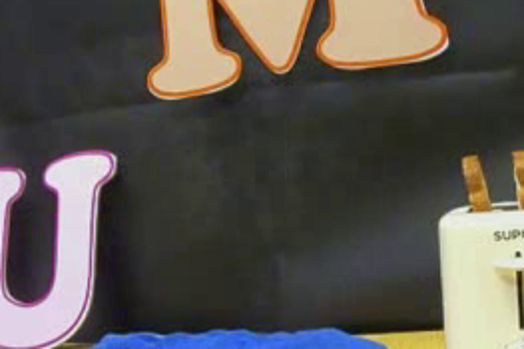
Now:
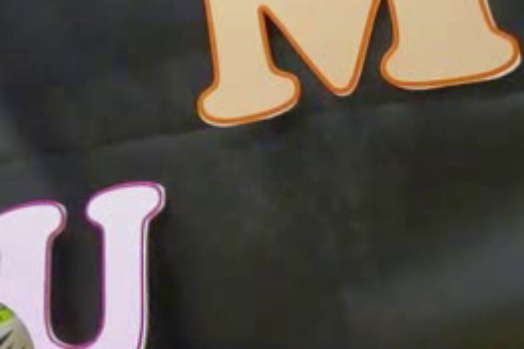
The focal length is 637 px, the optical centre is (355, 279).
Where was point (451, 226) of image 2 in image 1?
[377, 197]
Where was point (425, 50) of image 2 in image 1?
[359, 33]
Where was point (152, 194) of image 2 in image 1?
[104, 162]
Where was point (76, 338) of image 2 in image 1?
[28, 295]
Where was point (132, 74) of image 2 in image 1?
[90, 50]
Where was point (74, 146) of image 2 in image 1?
[36, 116]
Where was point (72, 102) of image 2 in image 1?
[35, 75]
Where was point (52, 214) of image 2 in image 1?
[13, 179]
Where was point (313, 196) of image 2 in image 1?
[251, 167]
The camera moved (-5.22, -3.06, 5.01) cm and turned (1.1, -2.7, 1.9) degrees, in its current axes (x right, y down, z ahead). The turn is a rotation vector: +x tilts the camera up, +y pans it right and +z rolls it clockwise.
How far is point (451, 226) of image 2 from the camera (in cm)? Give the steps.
Match in image 1: (377, 197)
Lens distortion: too large to triangulate
Estimated depth ~ 75.2 cm
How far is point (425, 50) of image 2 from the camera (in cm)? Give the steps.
Match in image 1: (359, 33)
Lens distortion: too large to triangulate
Estimated depth ~ 70.0 cm
